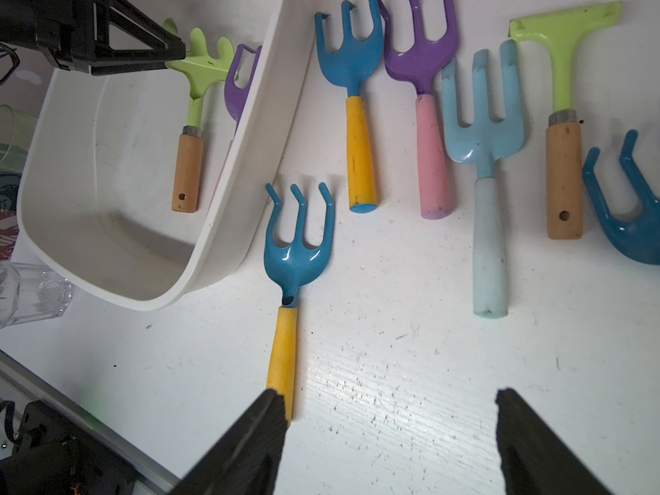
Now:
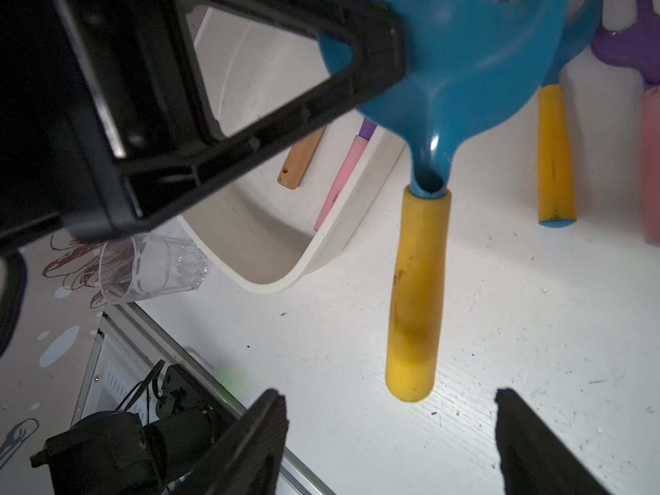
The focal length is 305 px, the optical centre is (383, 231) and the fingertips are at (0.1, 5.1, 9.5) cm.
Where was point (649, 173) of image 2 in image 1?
[419, 162]
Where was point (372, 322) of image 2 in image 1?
[230, 319]
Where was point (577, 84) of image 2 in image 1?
[379, 96]
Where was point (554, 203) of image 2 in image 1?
[355, 191]
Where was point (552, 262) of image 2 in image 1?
[366, 242]
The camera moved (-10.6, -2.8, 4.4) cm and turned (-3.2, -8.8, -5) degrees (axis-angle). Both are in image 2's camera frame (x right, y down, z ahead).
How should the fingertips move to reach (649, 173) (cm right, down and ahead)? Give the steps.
Match in image 1: (419, 162)
Lens distortion: small
Corrected for the turn = (419, 162) rotated by (3.2, 8.8, 5) degrees = (476, 147)
Parallax in x = 476 − 649 = -173 px
Pixels from centre = 476 − 383 = 93 px
Depth = (focal length × move right − pixels from centre × move ahead) ÷ parallax = (305 × (-10.6) − 93 × 4.4) ÷ (-173) = (-3233 − 409.2) ÷ (-173) = -3642.2 ÷ (-173) = 21.1 cm
Right of the camera ≈ 18.5 cm
Down from the camera ≈ -3.7 cm
Offset = (right, down, depth) − fingertips = (18.5, -3.7, 21.1) − (0.1, 5.1, 9.5) = (18.4, -8.8, 11.6) cm
Between the fingers? no
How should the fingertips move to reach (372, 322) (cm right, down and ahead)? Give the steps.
Match in image 1: (230, 319)
Lens distortion: small
Corrected for the turn = (230, 319) rotated by (3.2, 8.8, 5) degrees = (281, 285)
Parallax in x = 281 − 372 = -91 px
Pixels from centre = 281 − 383 = -102 px
Depth = (focal length × move right − pixels from centre × move ahead) ÷ parallax = (305 × (-10.6) − (-102) × 4.4) ÷ (-91) = (-3233 − (-448.8)) ÷ (-91) = -2784.2 ÷ (-91) = 30.6 cm
Right of the camera ≈ -1.1 cm
Down from the camera ≈ 8.5 cm
Offset = (right, down, depth) − fingertips = (-1.1, 8.5, 30.6) − (0.1, 5.1, 9.5) = (-1.2, 3.4, 21.1) cm
Between the fingers? no
